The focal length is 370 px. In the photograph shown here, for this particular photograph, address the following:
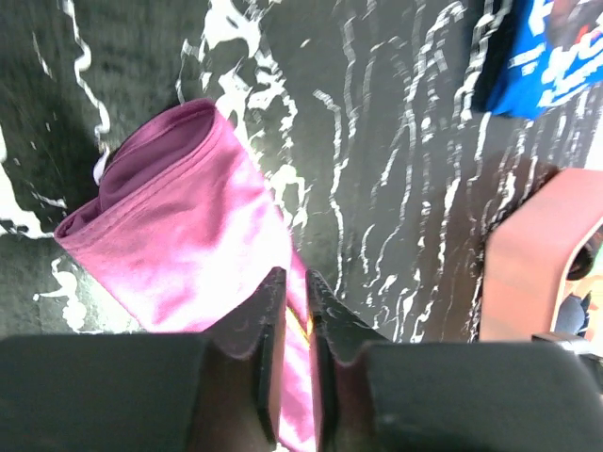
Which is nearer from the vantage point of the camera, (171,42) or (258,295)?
(258,295)

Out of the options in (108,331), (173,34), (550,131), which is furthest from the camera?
(550,131)

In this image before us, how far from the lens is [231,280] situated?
18.2 centimetres

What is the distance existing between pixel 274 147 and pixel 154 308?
10.2 centimetres

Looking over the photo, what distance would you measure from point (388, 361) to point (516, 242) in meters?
0.416

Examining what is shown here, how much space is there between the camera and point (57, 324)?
159mm

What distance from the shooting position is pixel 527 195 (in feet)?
1.480

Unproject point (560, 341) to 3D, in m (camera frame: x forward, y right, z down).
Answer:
(0.265, 0.188, 0.082)

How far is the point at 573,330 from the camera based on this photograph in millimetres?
434

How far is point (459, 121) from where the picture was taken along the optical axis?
30.7 cm

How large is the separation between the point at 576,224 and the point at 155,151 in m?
0.410

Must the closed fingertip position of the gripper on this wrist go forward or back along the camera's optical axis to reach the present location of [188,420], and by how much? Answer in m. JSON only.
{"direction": "back", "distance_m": 0.114}

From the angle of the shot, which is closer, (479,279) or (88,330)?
(88,330)

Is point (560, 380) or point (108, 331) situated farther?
point (108, 331)

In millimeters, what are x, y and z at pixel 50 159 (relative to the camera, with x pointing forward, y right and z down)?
(140, -97, -27)

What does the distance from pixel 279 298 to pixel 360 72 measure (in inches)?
6.63

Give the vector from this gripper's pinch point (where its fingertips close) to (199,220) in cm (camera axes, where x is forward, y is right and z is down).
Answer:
(1.2, -4.3, -2.3)

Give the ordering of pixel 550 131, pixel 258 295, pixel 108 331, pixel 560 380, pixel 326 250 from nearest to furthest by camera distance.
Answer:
1. pixel 560 380
2. pixel 258 295
3. pixel 108 331
4. pixel 326 250
5. pixel 550 131

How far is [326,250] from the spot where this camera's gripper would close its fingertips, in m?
0.105

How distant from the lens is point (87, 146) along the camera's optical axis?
0.146 m

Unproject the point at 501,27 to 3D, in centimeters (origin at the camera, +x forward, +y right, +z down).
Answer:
(30.6, 16.7, -17.0)

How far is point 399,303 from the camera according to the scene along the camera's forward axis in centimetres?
33.6

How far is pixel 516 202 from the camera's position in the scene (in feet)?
1.435

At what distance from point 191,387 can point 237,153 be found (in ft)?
0.445

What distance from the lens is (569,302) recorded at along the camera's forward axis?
444 mm

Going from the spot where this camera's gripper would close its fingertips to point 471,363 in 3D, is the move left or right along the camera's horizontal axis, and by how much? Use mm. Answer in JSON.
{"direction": "right", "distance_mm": 17}

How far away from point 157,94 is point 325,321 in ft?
0.408
